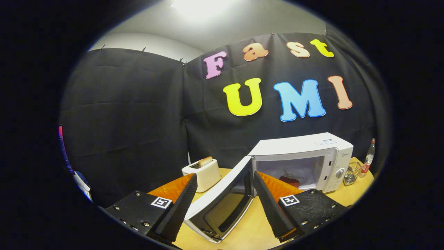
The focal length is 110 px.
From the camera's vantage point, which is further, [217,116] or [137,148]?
[217,116]

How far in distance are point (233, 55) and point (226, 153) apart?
99.9 cm

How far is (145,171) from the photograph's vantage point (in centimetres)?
64.8

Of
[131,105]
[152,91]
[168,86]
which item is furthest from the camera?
[168,86]

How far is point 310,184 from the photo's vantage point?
1.045ft

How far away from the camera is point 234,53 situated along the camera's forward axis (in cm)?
82.1

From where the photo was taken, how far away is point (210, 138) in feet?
3.11

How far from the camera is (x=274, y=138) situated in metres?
0.72

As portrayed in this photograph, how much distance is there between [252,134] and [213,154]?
36.9 centimetres

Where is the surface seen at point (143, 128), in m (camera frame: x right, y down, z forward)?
(-0.611, -0.013, 0.693)

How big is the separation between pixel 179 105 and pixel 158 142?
0.44 meters

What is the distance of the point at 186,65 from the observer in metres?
1.03

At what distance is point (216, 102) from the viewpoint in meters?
0.92

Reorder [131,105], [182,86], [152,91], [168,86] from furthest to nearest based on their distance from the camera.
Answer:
[182,86] → [168,86] → [152,91] → [131,105]

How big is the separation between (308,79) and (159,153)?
1279mm

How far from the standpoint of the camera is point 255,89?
76.7 cm

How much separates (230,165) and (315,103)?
82.7 cm

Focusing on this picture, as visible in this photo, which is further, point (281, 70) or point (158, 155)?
point (158, 155)

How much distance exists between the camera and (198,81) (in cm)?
99.2

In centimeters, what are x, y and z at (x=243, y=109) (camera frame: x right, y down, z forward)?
(13.3, -16.7, 82.3)

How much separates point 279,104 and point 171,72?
3.416 ft

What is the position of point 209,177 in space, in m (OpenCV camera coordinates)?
(-0.085, 0.297, 0.558)
